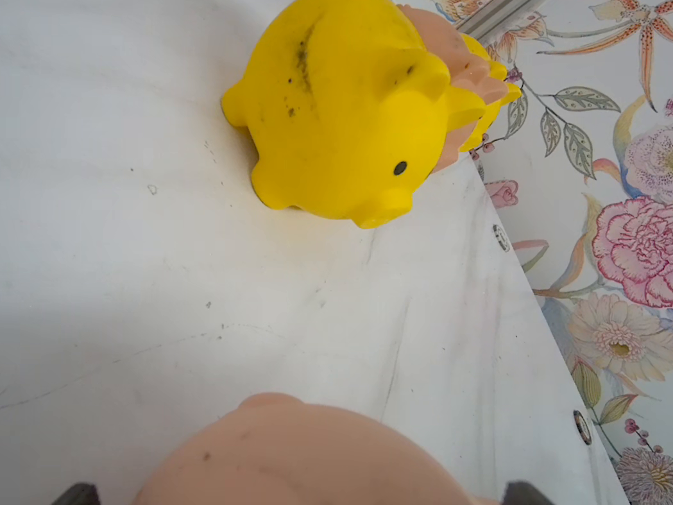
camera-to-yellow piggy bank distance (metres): 0.19
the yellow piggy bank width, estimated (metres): 0.10
